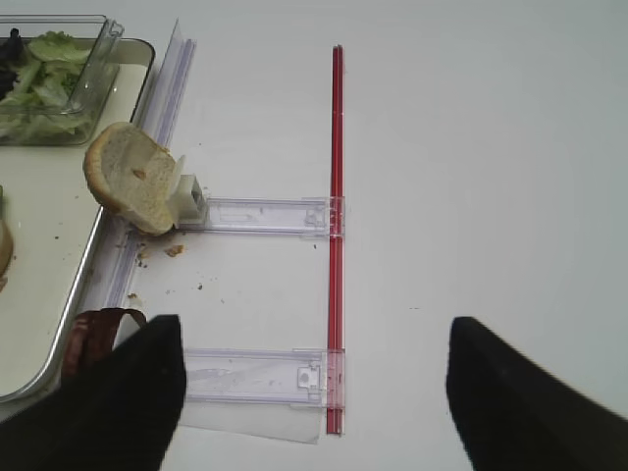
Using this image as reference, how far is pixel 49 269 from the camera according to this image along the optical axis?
14.65 inches

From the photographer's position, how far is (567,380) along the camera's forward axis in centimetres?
32.9

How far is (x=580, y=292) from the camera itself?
0.37 meters

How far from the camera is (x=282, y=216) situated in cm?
40.4

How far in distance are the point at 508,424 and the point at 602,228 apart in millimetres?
373

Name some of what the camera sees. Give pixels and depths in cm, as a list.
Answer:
- patties [99,335]: 28.7 cm

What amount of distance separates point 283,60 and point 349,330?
0.31 m

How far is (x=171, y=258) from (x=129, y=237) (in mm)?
42

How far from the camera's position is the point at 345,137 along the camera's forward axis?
456 mm

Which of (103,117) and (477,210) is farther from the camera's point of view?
(103,117)

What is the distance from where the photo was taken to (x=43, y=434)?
0.07 metres

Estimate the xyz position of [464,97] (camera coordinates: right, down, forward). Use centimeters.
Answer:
(15.0, -12.5, 48.8)

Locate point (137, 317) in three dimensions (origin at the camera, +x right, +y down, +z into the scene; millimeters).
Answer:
(-115, 62, 311)

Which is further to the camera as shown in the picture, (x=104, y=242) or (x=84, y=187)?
(x=84, y=187)

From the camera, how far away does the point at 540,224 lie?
40.1 centimetres

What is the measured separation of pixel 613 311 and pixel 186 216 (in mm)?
333

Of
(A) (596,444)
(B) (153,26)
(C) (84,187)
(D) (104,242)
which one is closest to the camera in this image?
(A) (596,444)

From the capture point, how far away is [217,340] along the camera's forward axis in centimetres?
34.4
